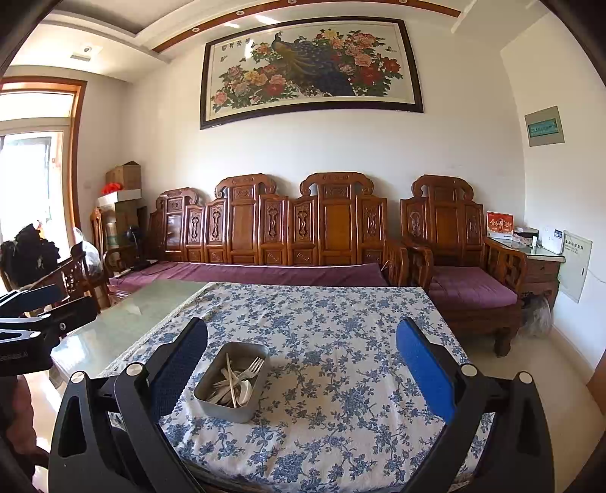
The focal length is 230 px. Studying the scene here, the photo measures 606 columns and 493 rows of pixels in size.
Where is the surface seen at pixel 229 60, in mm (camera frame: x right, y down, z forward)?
(-633, -1712, 1441)

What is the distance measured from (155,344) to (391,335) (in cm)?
72.7

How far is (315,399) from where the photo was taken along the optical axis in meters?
0.43

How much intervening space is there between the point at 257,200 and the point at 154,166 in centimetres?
122.3

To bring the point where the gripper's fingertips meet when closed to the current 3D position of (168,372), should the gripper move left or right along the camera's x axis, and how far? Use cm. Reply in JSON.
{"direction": "left", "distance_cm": 5.4}

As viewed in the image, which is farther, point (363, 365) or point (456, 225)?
point (456, 225)

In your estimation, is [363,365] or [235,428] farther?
[363,365]

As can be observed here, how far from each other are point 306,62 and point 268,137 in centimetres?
72.3

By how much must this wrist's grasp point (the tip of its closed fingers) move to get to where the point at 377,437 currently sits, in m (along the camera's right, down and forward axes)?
(0.138, 0.295, 0.187)

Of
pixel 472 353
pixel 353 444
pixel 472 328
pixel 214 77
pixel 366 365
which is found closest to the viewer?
pixel 353 444

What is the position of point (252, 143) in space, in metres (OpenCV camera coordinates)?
(-0.385, -0.880, 1.647)

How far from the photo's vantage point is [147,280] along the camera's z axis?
139.6 centimetres

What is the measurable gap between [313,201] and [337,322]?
1083mm

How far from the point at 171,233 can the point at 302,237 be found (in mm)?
1215

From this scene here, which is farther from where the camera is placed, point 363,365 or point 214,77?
point 214,77

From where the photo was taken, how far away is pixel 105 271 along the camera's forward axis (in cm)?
142.4

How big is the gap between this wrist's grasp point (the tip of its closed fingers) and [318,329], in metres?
0.60

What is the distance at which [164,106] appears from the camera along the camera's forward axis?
5.455 ft

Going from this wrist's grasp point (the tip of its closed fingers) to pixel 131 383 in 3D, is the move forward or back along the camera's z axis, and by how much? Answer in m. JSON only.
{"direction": "back", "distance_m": 0.073}

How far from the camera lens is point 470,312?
2.995 ft

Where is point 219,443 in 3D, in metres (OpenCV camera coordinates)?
(-0.153, 0.347, 0.309)

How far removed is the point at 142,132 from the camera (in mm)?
1773

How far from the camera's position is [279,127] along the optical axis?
158.0cm

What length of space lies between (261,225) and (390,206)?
0.96 meters

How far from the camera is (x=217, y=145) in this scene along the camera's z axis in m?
1.70

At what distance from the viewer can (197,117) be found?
1.65m

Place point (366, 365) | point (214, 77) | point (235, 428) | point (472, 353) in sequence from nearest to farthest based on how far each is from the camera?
1. point (235, 428)
2. point (366, 365)
3. point (472, 353)
4. point (214, 77)
